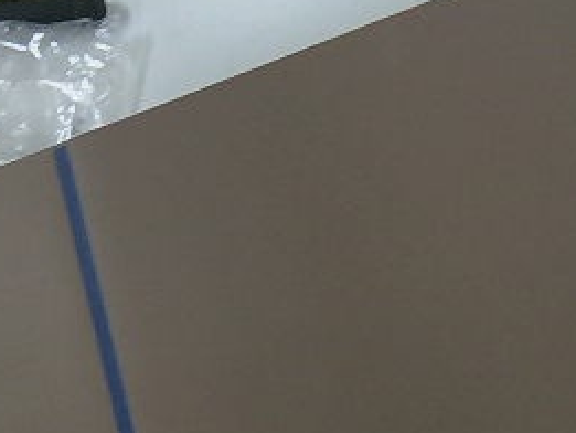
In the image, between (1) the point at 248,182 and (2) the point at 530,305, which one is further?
(1) the point at 248,182

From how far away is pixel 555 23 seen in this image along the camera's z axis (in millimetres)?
605

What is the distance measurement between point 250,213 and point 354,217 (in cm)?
6.1

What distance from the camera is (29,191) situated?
0.642 metres

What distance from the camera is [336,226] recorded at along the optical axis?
59.3cm

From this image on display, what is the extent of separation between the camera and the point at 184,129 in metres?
0.633

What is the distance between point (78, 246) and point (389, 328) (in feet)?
0.645

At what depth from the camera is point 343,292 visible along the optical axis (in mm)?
580

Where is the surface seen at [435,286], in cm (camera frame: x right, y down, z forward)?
(8.0, 3.8, 57.0)

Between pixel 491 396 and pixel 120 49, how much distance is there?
1.295 ft

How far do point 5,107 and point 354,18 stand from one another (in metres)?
0.266

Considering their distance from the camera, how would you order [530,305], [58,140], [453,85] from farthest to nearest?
1. [58,140]
2. [453,85]
3. [530,305]

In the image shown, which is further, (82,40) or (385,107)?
(82,40)

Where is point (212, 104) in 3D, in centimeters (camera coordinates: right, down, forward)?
(-4.6, -6.7, 63.3)

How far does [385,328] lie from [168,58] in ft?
0.989

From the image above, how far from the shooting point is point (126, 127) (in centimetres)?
64.1

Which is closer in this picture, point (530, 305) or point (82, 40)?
point (530, 305)

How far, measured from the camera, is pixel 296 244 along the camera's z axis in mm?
595

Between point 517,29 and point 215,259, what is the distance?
21.2 cm

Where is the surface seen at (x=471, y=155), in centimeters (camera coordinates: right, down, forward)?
(10.0, -3.2, 59.0)

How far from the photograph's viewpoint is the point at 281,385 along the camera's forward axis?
570 mm

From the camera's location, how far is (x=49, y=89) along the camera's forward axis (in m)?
0.776

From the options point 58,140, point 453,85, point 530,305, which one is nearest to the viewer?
point 530,305
